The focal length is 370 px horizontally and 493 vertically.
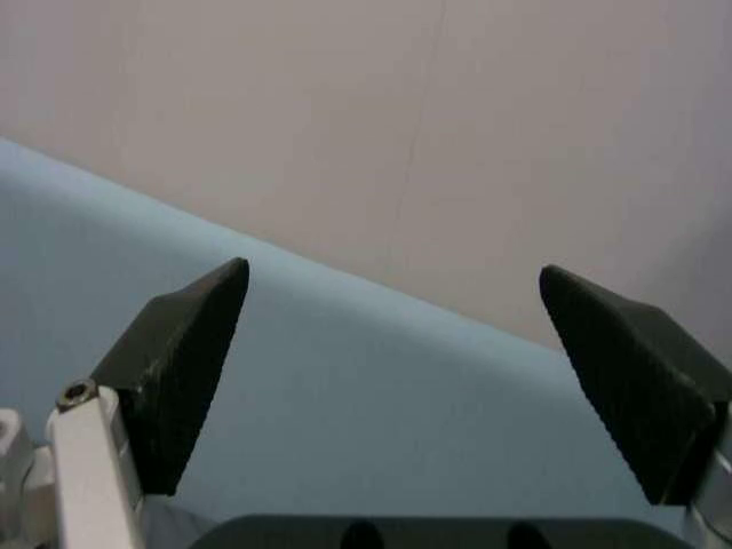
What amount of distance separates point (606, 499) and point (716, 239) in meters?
0.429

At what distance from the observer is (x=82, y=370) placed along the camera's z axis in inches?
26.94

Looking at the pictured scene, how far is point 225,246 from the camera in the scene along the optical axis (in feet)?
2.177

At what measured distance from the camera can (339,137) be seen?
0.693m

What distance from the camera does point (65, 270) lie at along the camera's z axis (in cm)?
66.5

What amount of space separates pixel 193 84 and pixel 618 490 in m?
0.929

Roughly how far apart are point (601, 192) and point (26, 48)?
3.465 ft

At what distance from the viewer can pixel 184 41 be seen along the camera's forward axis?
647 millimetres

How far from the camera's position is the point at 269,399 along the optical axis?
25.74 inches

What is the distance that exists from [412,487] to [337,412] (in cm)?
17.0

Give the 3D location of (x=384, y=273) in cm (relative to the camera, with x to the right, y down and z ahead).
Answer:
(4.6, -0.4, 73.4)

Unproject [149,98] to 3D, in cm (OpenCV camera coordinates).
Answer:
(-37.9, -23.8, 66.0)

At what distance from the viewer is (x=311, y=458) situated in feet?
2.189

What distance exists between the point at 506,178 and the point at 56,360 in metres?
0.871

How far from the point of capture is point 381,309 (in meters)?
0.666

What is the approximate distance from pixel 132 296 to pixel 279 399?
30.0cm

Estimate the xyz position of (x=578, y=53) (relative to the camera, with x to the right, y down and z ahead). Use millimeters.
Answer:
(392, -303, 664)

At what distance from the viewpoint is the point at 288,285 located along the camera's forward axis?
0.648 metres
